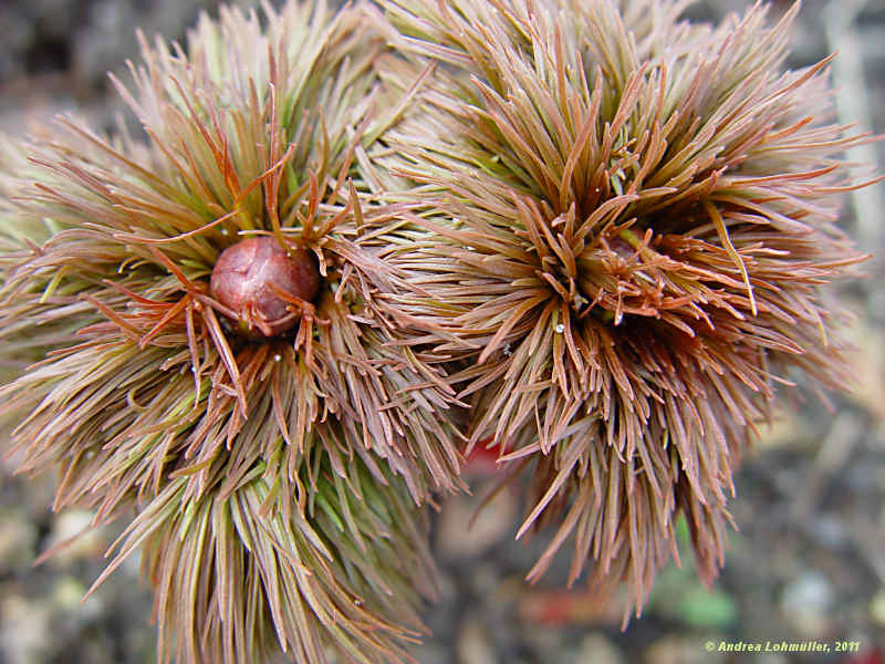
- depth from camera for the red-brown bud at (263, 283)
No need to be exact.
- Roughly 88mm
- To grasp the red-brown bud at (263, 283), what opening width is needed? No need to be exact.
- Roughly 13mm
